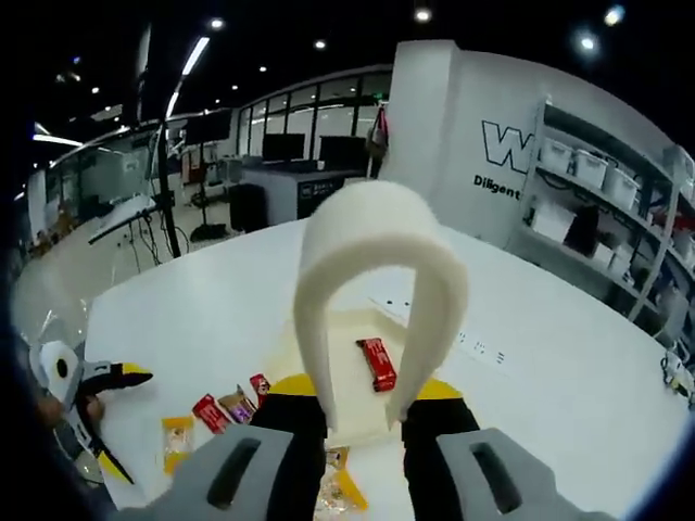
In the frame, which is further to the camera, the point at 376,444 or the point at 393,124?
the point at 393,124

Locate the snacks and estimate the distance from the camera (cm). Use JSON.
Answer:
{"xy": [205, 411], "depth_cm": 18.2}

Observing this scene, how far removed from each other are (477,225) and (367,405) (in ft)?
8.262

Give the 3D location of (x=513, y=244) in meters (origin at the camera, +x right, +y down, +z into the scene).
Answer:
(1.535, -0.278, 1.936)

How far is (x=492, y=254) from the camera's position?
730 mm

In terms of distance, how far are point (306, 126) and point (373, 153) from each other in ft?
7.531

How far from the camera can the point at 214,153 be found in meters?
3.541

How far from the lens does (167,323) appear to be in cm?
28.9

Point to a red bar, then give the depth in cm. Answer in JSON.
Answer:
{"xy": [376, 365], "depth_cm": 28.3}

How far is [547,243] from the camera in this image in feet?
4.516

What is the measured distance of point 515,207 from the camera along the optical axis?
6.440 ft

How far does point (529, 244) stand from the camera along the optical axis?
1742 mm

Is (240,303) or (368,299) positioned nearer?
(240,303)

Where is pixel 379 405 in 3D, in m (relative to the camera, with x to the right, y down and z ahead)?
(0.023, 0.162, 0.244)

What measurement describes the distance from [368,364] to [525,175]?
2.510 meters

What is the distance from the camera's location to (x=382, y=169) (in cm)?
246.3

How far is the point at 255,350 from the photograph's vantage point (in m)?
0.295

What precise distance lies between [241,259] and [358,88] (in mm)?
3775

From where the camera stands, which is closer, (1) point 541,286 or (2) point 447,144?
(1) point 541,286

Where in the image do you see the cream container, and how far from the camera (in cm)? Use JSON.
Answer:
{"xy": [308, 342], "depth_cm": 5.2}
